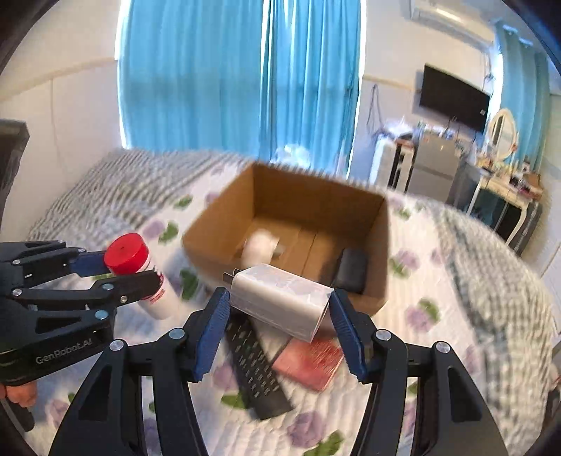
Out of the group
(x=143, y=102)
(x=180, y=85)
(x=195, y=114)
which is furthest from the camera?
(x=195, y=114)

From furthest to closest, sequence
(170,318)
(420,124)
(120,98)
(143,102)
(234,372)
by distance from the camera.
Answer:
(420,124) > (143,102) > (120,98) > (170,318) > (234,372)

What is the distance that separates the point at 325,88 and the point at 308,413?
7.361ft

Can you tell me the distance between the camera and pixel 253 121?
6.109 ft

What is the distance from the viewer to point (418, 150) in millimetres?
1327

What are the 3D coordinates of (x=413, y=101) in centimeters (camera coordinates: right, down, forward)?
(118.2, -119.8, 137.9)

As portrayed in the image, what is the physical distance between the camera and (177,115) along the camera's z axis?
1057 millimetres

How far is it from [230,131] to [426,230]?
1619 millimetres

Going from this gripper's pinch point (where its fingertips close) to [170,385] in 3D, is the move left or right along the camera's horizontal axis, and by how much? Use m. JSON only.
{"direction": "left", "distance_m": 0.035}

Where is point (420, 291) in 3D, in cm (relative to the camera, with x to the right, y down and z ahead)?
(21.8, 8.7, 27.9)

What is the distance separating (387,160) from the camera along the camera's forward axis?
4.761 feet

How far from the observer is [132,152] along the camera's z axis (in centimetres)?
67.9

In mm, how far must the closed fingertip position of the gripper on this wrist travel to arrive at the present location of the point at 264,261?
171

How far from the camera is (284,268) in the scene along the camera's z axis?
32.5 cm

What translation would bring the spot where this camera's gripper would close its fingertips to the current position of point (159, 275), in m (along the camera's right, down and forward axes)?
(-0.090, -0.007, 0.010)

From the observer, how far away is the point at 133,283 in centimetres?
11.2

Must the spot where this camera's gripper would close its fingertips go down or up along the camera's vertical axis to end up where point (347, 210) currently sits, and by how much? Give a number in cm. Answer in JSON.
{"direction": "up", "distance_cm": 7.7}

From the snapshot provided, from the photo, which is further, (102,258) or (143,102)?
(143,102)

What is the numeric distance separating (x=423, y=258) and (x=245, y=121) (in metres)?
1.85

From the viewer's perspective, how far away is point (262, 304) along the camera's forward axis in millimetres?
116

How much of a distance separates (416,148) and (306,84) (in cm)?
119.1

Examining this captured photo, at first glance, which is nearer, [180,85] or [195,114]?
[180,85]

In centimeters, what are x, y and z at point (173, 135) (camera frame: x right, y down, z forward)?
(-65.4, -61.4, 110.5)

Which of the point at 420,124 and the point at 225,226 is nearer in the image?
the point at 225,226

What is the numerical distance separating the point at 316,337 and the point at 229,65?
5.847 ft

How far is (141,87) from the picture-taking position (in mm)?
738

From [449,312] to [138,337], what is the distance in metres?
0.43
